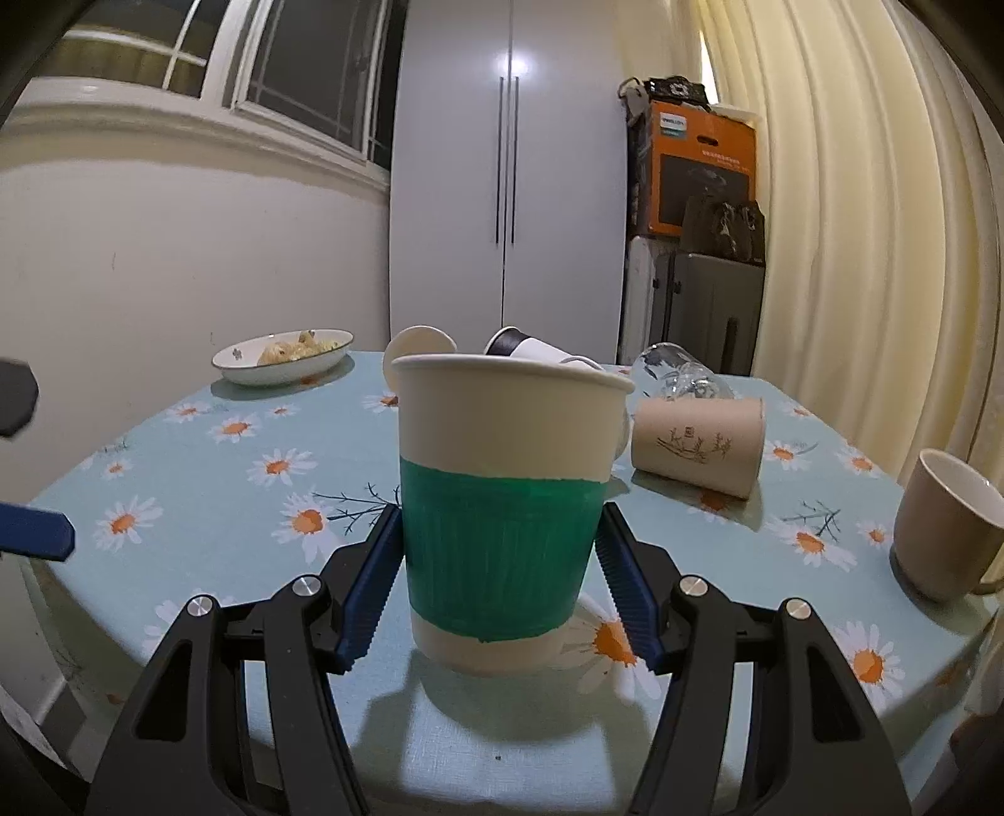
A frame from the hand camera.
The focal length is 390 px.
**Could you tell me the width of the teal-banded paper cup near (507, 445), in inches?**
The width across the teal-banded paper cup near (507, 445) works out to 2.1 in.

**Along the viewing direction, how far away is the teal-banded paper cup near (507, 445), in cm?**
The depth of the teal-banded paper cup near (507, 445) is 8.7 cm.

